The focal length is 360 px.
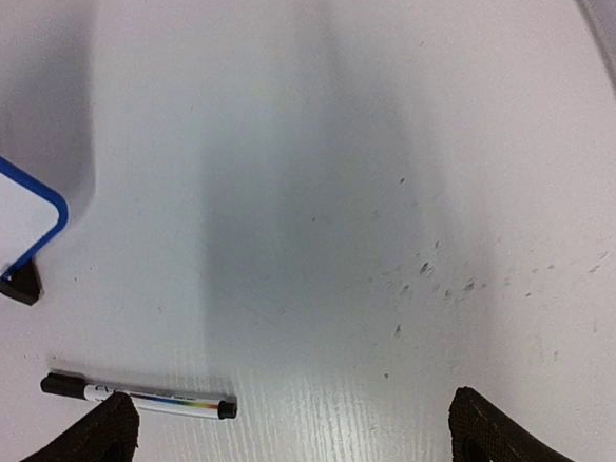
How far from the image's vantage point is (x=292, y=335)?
18.2cm

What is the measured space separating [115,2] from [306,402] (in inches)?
12.44

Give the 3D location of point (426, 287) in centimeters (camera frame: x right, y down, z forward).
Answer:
(6.0, 2.8, 17.7)

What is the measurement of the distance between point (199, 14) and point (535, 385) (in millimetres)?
311

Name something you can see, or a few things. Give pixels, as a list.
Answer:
- pen (138, 397)

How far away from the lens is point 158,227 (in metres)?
0.196

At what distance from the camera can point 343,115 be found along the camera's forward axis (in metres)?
0.191

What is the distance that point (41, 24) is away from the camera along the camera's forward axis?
9.16 inches

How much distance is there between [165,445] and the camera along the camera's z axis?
0.603 ft

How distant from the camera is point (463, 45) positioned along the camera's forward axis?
187 millimetres

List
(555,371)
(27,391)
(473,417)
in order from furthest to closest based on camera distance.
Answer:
(27,391) → (555,371) → (473,417)

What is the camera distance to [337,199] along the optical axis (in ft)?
0.611

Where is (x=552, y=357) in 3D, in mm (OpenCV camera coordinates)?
(138, 70, 164)

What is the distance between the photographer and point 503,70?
0.600ft

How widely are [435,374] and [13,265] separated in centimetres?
26.0

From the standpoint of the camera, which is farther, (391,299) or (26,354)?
(26,354)

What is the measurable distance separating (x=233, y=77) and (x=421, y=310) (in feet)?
0.552
